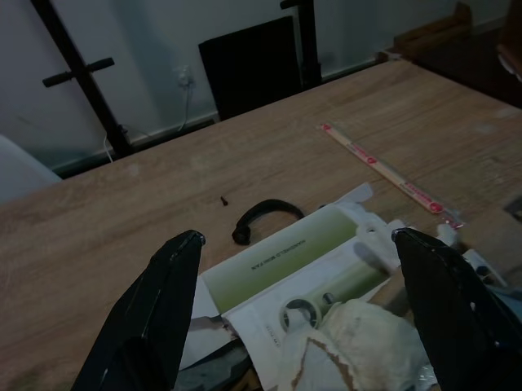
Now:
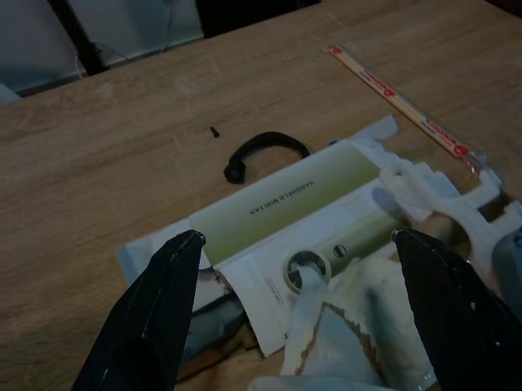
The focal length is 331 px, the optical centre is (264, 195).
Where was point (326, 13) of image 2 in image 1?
[318, 96]
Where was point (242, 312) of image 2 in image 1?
[247, 356]
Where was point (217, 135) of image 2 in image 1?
[226, 204]
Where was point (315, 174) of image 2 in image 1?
[306, 234]
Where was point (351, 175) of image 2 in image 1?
[336, 233]
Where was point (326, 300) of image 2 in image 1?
[310, 336]
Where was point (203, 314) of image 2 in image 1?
[214, 359]
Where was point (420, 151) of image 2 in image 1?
[401, 209]
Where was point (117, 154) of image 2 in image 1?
[141, 223]
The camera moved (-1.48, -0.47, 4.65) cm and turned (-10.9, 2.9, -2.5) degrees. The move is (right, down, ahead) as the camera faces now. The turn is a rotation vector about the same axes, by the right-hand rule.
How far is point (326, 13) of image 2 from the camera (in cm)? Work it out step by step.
In image 1: (318, 96)
Lens distortion: small
With the camera's turn undone = (318, 96) rotated by (10.9, -2.9, 2.5) degrees = (310, 26)
Disparity in x = 310 - 326 = -16 px
Pixels from centre = 310 - 264 = 46 px
Depth = (focal length * move right - pixels from centre * move ahead) / disparity = (331 * (-1.48) - 46 * 4.65) / (-16) = (-489.88 - 213.9) / (-16) = -703.78 / (-16) = 44.0 cm
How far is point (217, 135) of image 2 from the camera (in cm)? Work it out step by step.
In image 1: (226, 204)
Lens distortion: small
With the camera's turn undone = (226, 204) rotated by (10.9, -2.9, 2.5) degrees = (209, 138)
Disparity in x = 209 - 217 = -8 px, too small to triangulate
Depth by eye: about 31.6 cm
